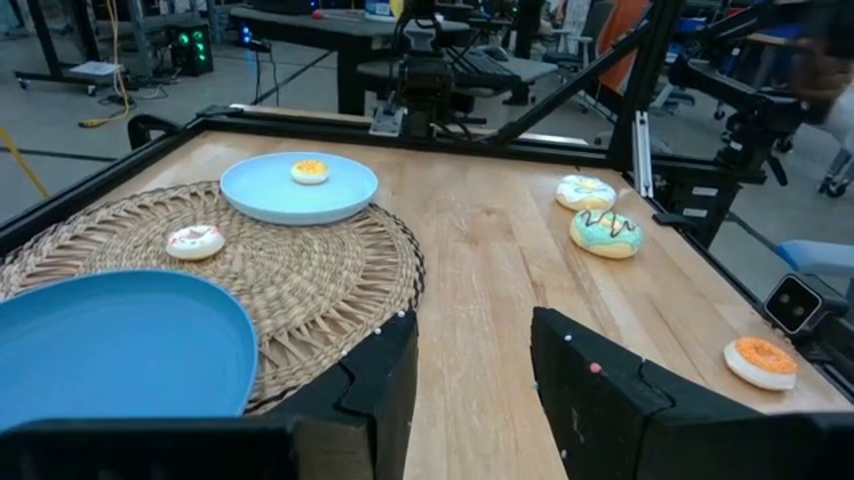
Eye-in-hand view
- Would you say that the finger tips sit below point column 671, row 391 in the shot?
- No.
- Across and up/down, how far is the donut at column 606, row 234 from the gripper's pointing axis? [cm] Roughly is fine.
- Right 19 centimetres, down 10 centimetres.
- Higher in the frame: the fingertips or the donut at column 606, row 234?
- The donut at column 606, row 234.
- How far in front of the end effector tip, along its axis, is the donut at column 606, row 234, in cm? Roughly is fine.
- 37 centimetres.
